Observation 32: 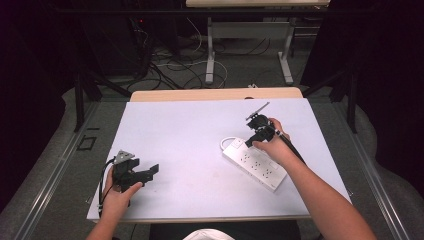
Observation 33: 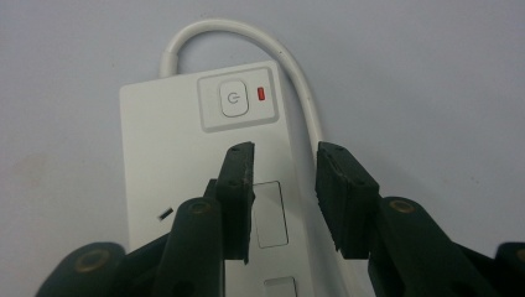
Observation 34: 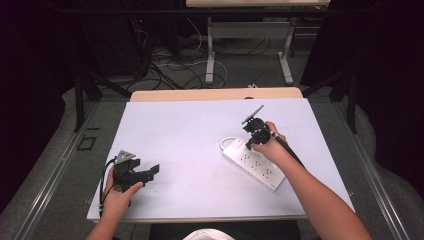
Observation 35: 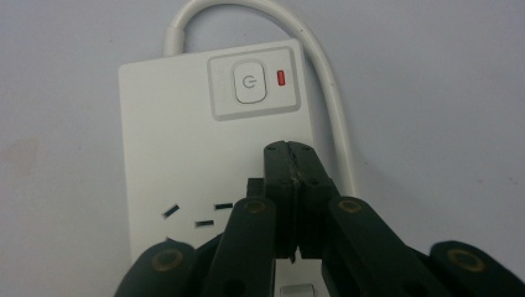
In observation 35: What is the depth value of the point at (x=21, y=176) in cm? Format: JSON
{"answer_cm": 14.8}
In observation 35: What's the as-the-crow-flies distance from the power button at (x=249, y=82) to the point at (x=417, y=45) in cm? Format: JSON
{"answer_cm": 9.2}
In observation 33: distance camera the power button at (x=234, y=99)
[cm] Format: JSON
{"answer_cm": 13.1}
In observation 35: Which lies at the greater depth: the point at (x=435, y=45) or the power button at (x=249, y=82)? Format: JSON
{"answer": "point at (x=435, y=45)"}
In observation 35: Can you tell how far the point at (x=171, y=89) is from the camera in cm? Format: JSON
{"answer_cm": 12.0}
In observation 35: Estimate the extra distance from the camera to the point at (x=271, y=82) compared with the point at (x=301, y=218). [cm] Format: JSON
{"answer_cm": 3.8}
